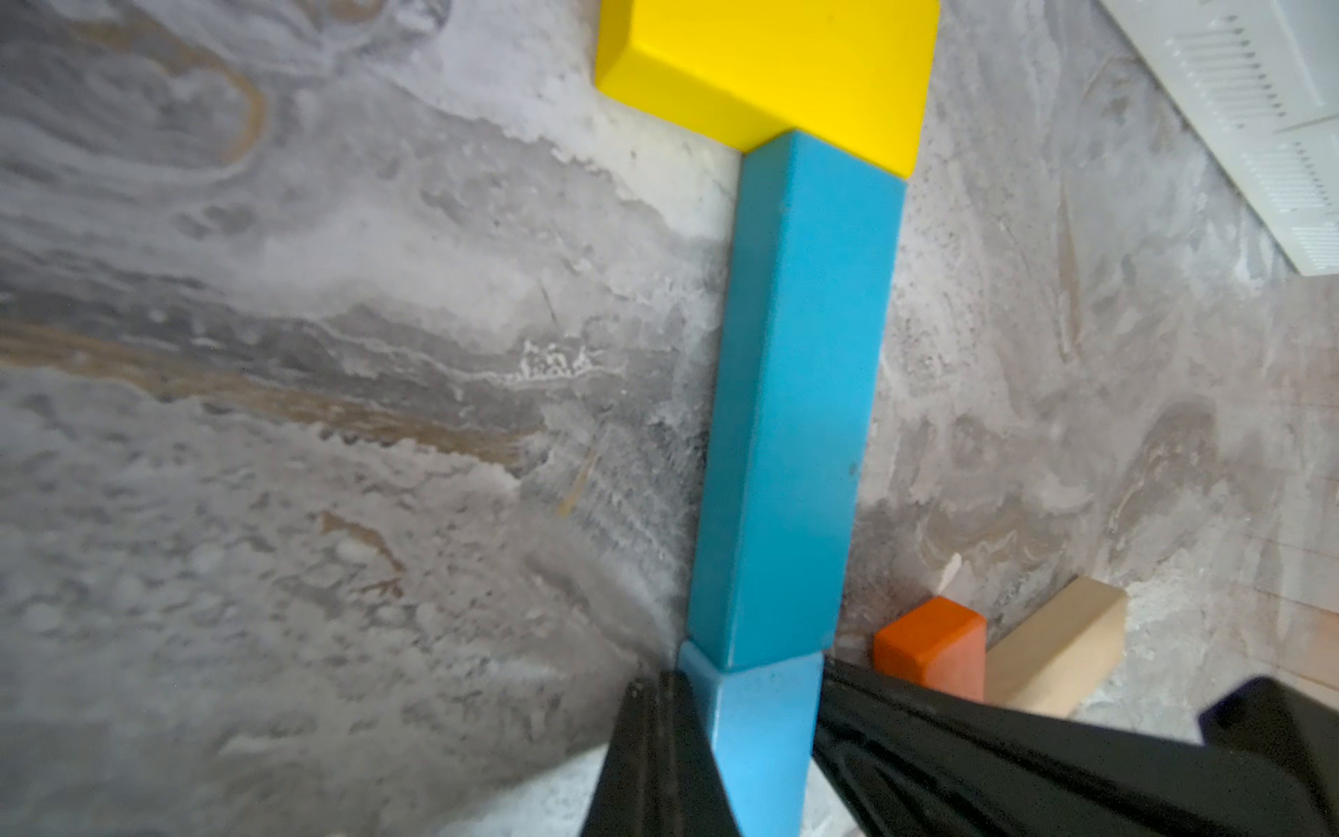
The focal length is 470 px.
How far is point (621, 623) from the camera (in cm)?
9.1
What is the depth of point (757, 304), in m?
0.081
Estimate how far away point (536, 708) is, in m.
0.086
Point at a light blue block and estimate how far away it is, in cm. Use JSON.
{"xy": [820, 204], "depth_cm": 7.9}
